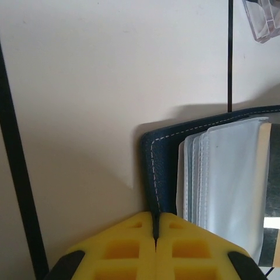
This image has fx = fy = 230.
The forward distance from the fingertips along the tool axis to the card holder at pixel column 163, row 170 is 0.007 metres.
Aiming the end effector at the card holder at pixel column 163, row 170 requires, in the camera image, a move up.
